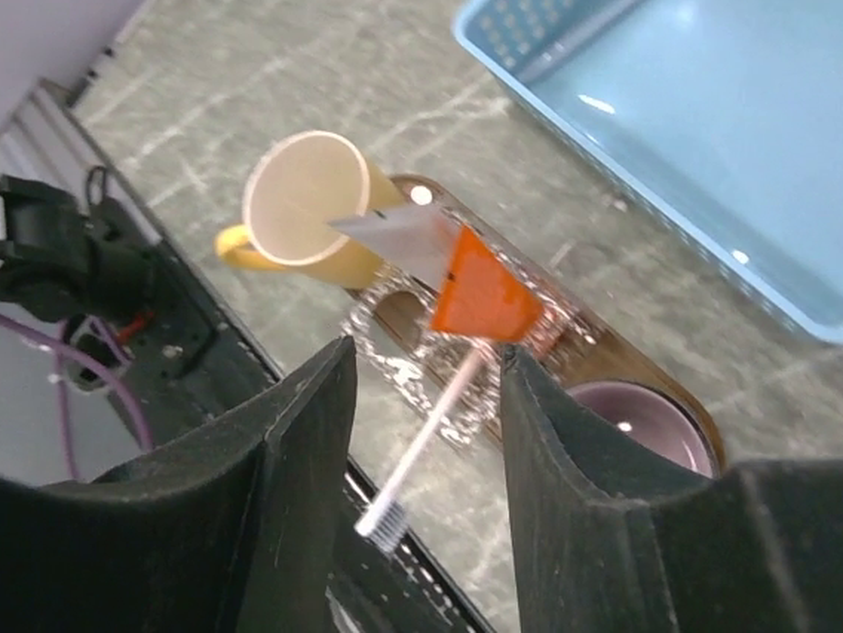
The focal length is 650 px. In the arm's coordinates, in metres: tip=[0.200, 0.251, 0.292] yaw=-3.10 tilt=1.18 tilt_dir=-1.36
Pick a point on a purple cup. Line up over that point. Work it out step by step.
Purple cup: pixel (628, 403)
Spot straight below the gripper: (615, 419)
Offset right in the image ≈ 0.023 m
Offset up in the image ≈ 0.001 m
Image right, in the arm's axes = (cos(yaw), sin(yaw)) = (cos(-3.10), sin(-3.10)) = (-0.999, -0.042)
Image up, in the arm's axes = (-sin(yaw), cos(yaw)) = (0.042, -0.999)
Move = offset right × image right + offset up × image up = 0.023 × (-0.999, -0.042) + 0.001 × (0.042, -0.999) = (-0.023, -0.002) m
Goal = tip + move = (0.200, 0.251) + (-0.023, -0.002) = (0.177, 0.249) m
Length of the move = √((-0.023)² + (-0.002)²) = 0.023 m
Lined up to begin with (within 0.02 m)? 0.023 ≥ 0.02, so no
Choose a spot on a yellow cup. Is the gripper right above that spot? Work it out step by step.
Yellow cup: pixel (313, 186)
Spot straight below the gripper: (615, 419)
Offset right in the image ≈ -0.161 m
Offset up in the image ≈ 0.143 m
Image right, in the arm's axes = (cos(yaw), sin(yaw)) = (cos(-3.10), sin(-3.10)) = (-0.999, -0.042)
Image up, in the arm's axes = (-sin(yaw), cos(yaw)) = (0.042, -0.999)
Move = offset right × image right + offset up × image up = -0.161 × (-0.999, -0.042) + 0.143 × (0.042, -0.999) = (0.167, -0.136) m
Goal = tip + move = (0.200, 0.251) + (0.167, -0.136) = (0.367, 0.115) m
Length of the move = √(0.167² + (-0.136)²) = 0.215 m
Lined up (within 0.02 m)? 0.215 ≥ 0.02, so no
